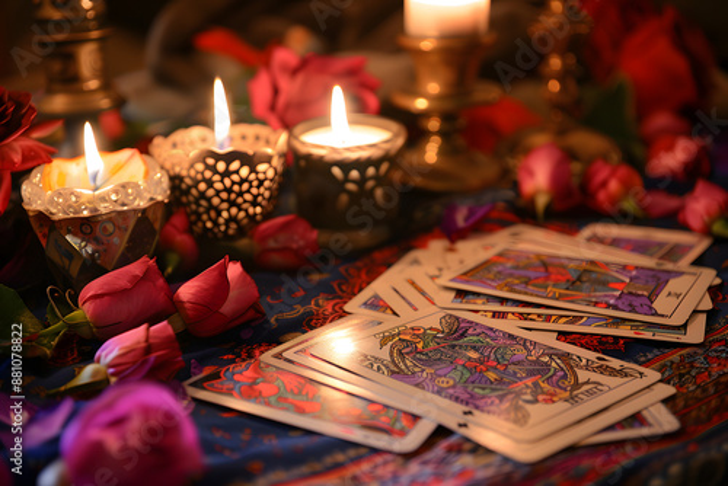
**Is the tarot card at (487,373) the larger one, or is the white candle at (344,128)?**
The tarot card.

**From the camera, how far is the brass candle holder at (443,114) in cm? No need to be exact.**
56 centimetres.

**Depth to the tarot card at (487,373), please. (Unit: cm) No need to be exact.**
40 centimetres.

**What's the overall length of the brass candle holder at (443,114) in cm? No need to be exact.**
8 centimetres.

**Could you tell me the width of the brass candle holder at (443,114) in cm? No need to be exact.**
5 centimetres.

